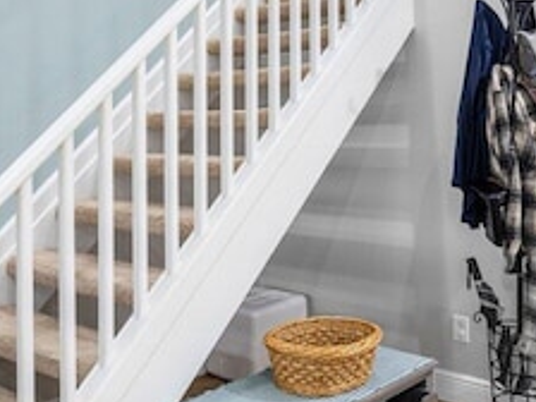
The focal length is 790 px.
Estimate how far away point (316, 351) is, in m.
2.39
